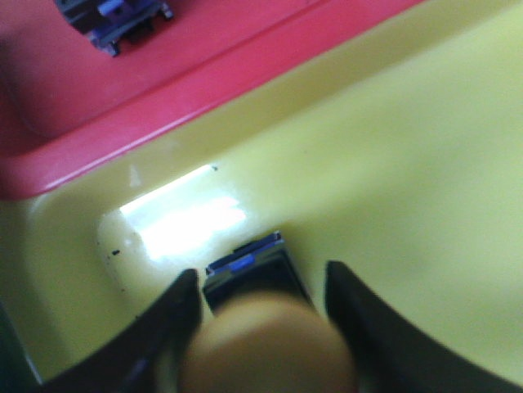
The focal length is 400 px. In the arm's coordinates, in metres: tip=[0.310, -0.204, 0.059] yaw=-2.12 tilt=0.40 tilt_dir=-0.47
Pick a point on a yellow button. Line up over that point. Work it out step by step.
Yellow button: at (266, 343)
Where the gripper would land: (269, 297)
Offset right in the image ≈ 0.000 m
Offset up in the image ≈ -0.002 m
Image right, in the arm's axes = (cos(yaw), sin(yaw)) = (cos(-2.12), sin(-2.12)) = (-0.522, -0.853)
Image up, in the arm's axes = (-sin(yaw), cos(yaw)) = (0.853, -0.522)
Move = offset right * image right + offset up * image up = 0.000 * (-0.522, -0.853) + (-0.002) * (0.853, -0.522) = (-0.002, 0.001) m
Goal = tip + move = (0.310, -0.204) + (-0.002, 0.001) = (0.308, -0.203) m
Length of the move = sqrt((-0.002)^2 + 0.001^2) = 0.002 m
Lined up already (within 0.02 m)? 0.002 < 0.02, so yes
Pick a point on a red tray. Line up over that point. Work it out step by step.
Red tray: at (164, 91)
Where the gripper would land: (269, 297)
Offset right in the image ≈ -0.034 m
Offset up in the image ≈ 0.065 m
Image right, in the arm's axes = (cos(yaw), sin(yaw)) = (cos(-2.12), sin(-2.12)) = (-0.522, -0.853)
Image up, in the arm's axes = (-sin(yaw), cos(yaw)) = (0.853, -0.522)
Move = offset right * image right + offset up * image up = -0.034 * (-0.522, -0.853) + 0.065 * (0.853, -0.522) = (0.073, -0.005) m
Goal = tip + move = (0.310, -0.204) + (0.073, -0.005) = (0.383, -0.209) m
Length of the move = sqrt(0.073^2 + (-0.005)^2) = 0.073 m
Lined up already (within 0.02 m)? 0.073 >= 0.02, so no
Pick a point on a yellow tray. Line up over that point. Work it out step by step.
Yellow tray: at (391, 164)
Where the gripper would land: (269, 297)
Offset right in the image ≈ 0.049 m
Offset up in the image ≈ 0.041 m
Image right, in the arm's axes = (cos(yaw), sin(yaw)) = (cos(-2.12), sin(-2.12)) = (-0.522, -0.853)
Image up, in the arm's axes = (-sin(yaw), cos(yaw)) = (0.853, -0.522)
Move = offset right * image right + offset up * image up = 0.049 * (-0.522, -0.853) + 0.041 * (0.853, -0.522) = (0.009, -0.063) m
Goal = tip + move = (0.310, -0.204) + (0.009, -0.063) = (0.319, -0.267) m
Length of the move = sqrt(0.009^2 + (-0.063)^2) = 0.064 m
Lined up already (within 0.02 m)? 0.064 >= 0.02, so no
